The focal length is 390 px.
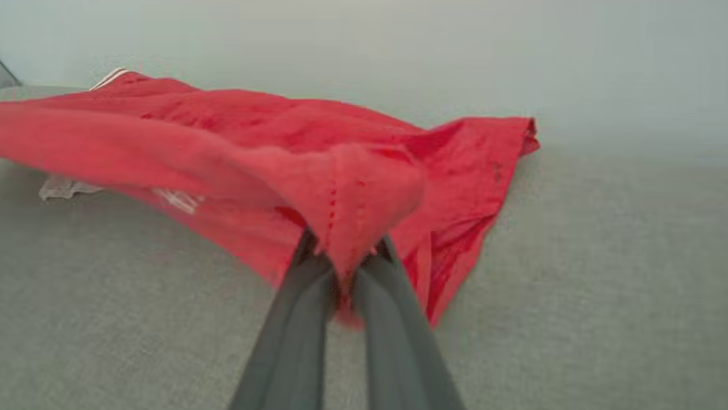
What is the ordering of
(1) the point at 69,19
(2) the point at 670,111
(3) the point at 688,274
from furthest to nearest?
(1) the point at 69,19 → (2) the point at 670,111 → (3) the point at 688,274

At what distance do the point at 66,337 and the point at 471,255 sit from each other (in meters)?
0.248

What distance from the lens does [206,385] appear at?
197mm

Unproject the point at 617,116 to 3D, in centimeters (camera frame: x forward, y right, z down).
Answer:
(42.0, 27.1, -9.6)

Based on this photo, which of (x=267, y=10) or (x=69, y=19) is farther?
(x=69, y=19)

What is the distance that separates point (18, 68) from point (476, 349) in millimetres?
883

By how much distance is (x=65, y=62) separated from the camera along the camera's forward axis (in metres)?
0.591

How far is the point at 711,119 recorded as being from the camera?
39.5 centimetres

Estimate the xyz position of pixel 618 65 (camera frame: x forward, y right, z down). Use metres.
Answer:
(0.381, 0.249, -0.138)

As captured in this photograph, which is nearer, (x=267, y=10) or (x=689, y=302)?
(x=689, y=302)

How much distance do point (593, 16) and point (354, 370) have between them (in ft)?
1.220

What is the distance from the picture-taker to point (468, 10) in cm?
37.7

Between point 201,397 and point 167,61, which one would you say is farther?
point 167,61

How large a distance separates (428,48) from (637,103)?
8.79 inches

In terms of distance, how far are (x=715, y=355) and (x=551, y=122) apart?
30.1 centimetres

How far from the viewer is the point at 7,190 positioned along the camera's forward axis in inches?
12.52

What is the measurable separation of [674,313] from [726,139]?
293 mm

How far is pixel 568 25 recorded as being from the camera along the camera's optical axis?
366 millimetres

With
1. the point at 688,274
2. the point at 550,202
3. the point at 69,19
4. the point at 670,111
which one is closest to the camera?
the point at 688,274

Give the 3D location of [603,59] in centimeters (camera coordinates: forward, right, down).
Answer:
(37.9, 23.4, -14.3)

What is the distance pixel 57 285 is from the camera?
0.798ft

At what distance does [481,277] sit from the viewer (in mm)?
234

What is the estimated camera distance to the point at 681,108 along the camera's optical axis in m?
0.395
